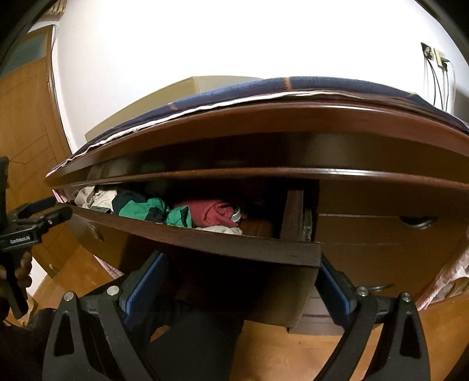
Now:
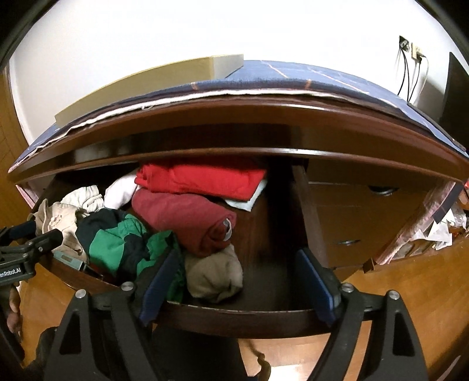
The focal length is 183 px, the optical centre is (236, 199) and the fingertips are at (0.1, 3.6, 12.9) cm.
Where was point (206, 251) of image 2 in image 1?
[210, 220]
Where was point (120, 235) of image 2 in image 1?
[146, 207]
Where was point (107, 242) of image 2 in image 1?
[135, 209]
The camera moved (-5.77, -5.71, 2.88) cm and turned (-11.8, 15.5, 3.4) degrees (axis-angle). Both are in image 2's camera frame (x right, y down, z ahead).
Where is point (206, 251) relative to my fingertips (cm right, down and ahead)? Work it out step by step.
In image 1: (210, 220)
Lens distortion: small
With the camera's turn undone = (210, 220) rotated by (11.8, -15.5, -3.4) degrees = (156, 185)
Disparity in y = 185 − 251 = -66 px
Pixels from centre = 185 − 199 = -14 px
Depth = (focal length × move down − pixels from centre × move ahead) / disparity = (183 × (-5.71) − (-14) × 2.88) / (-66) = (-1044.93 − (-40.32)) / (-66) = -1004.61 / (-66) = 15.2 cm
Right of the camera ≈ -2.6 cm
Down from the camera ≈ 4.5 cm
Offset = (right, down, depth) − fingertips = (-2.6, 4.5, 15.2) − (0.1, 3.6, 12.9) = (-2.7, 0.9, 2.3) cm
If I closed now, would that point be between the fingertips? no
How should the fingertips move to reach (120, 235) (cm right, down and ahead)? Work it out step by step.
In image 1: (146, 207)
Lens distortion: too large to triangulate
Depth ≈ 15.2 cm
Right of the camera ≈ -11.5 cm
Down from the camera ≈ 3.6 cm
Offset = (right, down, depth) − fingertips = (-11.5, 3.6, 15.2) − (0.1, 3.6, 12.9) = (-11.6, 0.0, 2.3) cm
If I closed now, would that point be between the fingertips? no
